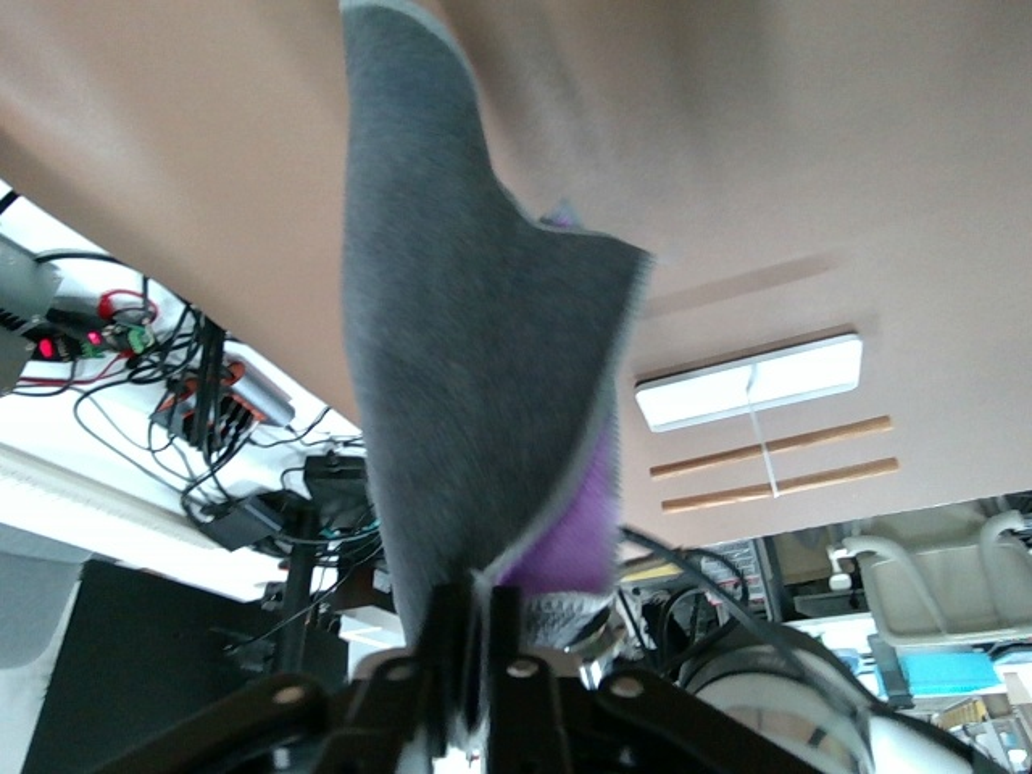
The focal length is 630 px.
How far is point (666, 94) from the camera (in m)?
0.402
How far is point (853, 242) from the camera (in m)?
0.514
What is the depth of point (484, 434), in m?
0.180
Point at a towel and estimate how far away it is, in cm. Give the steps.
Position in the image: (470, 355)
Edge pixels: (344, 322), (629, 321)
Size in the image = sqrt((629 - 344)^2 + (322 - 321)^2) = 285 px
Actual size: about 9.1 cm
Distance = focal length * actual size / size in the image = 630 * 9.1 / 285 = 20.1 cm
